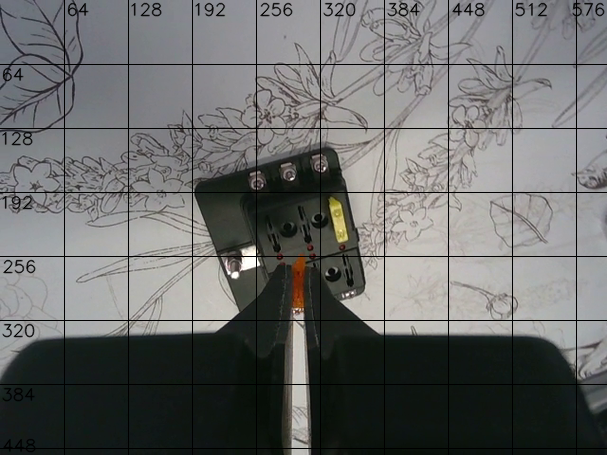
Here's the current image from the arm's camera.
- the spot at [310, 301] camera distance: 10.3cm
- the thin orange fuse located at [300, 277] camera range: 13.3cm
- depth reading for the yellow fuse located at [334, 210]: 16.4cm
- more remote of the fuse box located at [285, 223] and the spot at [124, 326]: The spot at [124, 326]
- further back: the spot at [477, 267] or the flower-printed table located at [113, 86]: The spot at [477, 267]
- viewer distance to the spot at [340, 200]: 17.0cm
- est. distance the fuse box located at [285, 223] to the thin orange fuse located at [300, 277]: 4.5cm
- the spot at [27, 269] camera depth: 18.1cm
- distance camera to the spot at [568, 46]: 18.0cm
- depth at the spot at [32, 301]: 18.7cm
